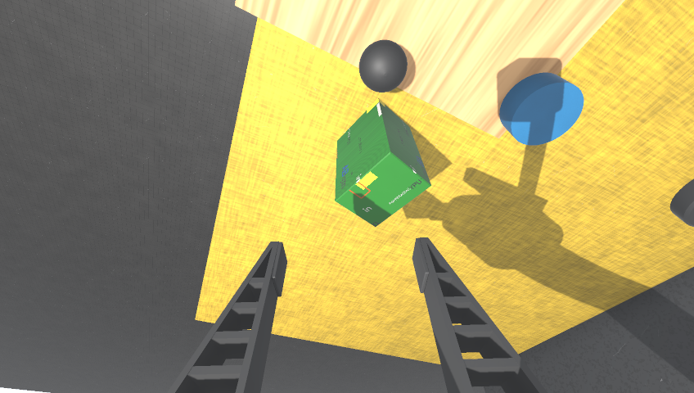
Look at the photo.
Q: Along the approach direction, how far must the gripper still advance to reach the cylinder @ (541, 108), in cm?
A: 15.1 cm
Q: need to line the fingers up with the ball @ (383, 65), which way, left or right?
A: right
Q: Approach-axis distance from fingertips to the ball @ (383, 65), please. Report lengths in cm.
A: 14.0 cm
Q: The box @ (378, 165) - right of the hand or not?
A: yes
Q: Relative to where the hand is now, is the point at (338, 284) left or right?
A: left
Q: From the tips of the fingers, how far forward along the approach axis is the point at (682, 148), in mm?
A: 179 mm
